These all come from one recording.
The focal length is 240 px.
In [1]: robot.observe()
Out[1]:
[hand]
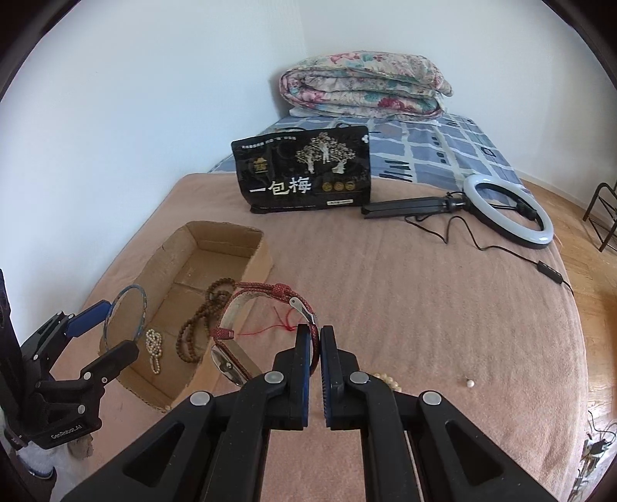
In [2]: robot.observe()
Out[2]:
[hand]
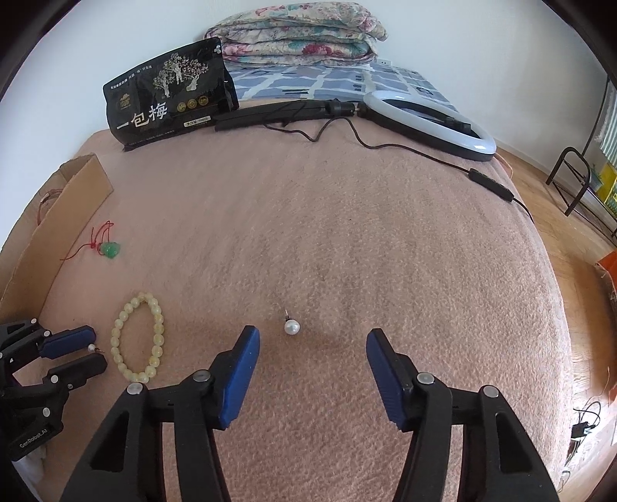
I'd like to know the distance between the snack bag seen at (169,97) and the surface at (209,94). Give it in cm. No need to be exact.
7 cm
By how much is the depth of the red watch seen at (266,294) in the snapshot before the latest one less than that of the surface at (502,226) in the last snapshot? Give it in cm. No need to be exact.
7 cm
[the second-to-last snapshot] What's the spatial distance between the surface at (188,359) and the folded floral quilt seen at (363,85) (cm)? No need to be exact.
109 cm
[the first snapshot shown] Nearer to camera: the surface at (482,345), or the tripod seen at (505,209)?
the surface at (482,345)
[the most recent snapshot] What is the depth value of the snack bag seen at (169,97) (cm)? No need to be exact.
25 cm
